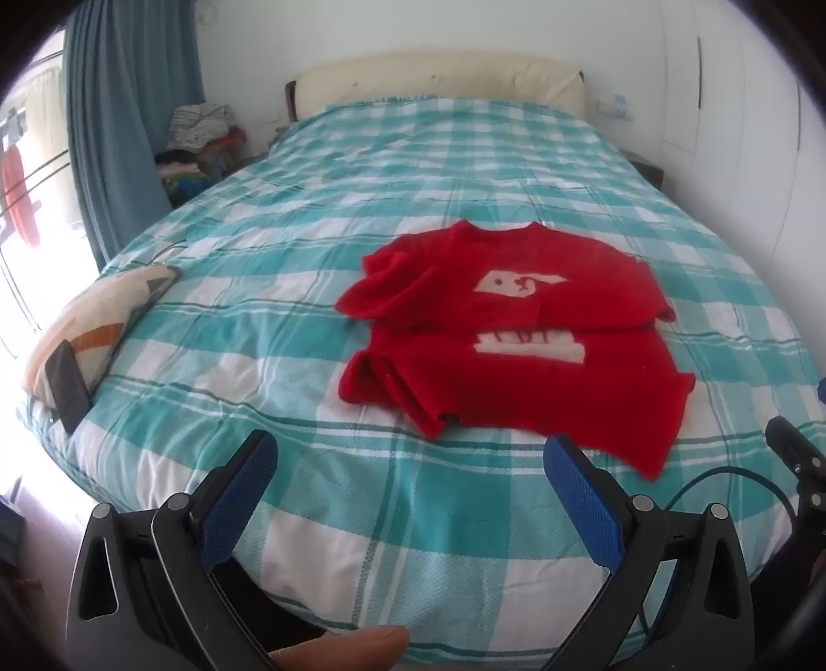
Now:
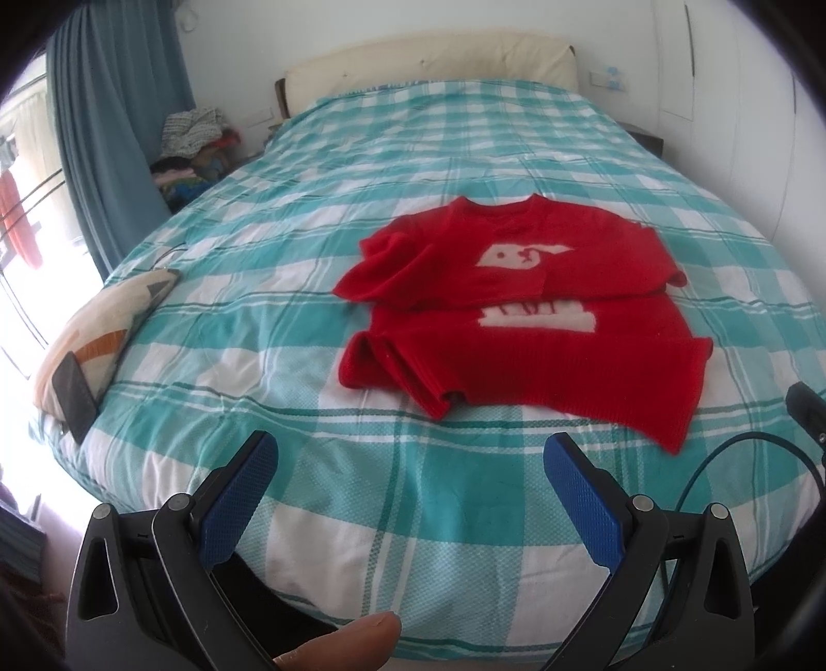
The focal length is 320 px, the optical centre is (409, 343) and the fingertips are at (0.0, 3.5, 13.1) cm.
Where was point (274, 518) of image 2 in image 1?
[272, 524]
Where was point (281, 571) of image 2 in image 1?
[276, 574]
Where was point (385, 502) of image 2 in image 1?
[379, 513]
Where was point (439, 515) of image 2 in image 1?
[430, 528]
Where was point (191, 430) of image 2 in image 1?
[189, 432]
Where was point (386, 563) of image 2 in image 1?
[378, 571]
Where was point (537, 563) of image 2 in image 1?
[519, 575]
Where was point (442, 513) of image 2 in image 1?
[433, 526]
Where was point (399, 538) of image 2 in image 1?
[392, 547]
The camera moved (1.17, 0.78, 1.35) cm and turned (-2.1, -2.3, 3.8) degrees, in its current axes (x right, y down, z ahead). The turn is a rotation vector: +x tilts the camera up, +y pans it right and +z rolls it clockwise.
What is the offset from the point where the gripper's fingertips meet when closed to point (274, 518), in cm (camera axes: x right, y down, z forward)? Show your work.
In image 1: (272, 524)
Lens distortion: large, but it mostly cancels out here
Without the rotation = (272, 524) rotated by (2.1, 2.3, -3.8) degrees = (301, 514)
Parallax in x = 301 − 274 = 27 px
Pixels from centre = 301 − 409 = -108 px
Depth = (focal length × move right − pixels from centre × move ahead) ÷ parallax = (320 × 1.17 − (-108) × 1.35) ÷ 27 = (374.4 − (-145.8)) ÷ 27 = 520.2 ÷ 27 = 19.3 cm
Right of the camera ≈ -9.8 cm
Down from the camera ≈ 12.8 cm
From the fingertips = (right, down, depth) − fingertips = (-9.8, 12.8, 19.3) − (0.0, 3.5, 13.1) = (-9.8, 9.3, 6.2) cm
Would closing now pinch that exact spot? no
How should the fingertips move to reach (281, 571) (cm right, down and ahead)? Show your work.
In image 1: (276, 574)
Lens distortion: too large to triangulate
Depth ≈ 16.8 cm
Right of the camera ≈ -9.0 cm
Down from the camera ≈ 16.0 cm
From the fingertips = (right, down, depth) − fingertips = (-9.0, 16.0, 16.8) − (0.0, 3.5, 13.1) = (-9.0, 12.5, 3.7) cm
Would closing now pinch that exact spot? no
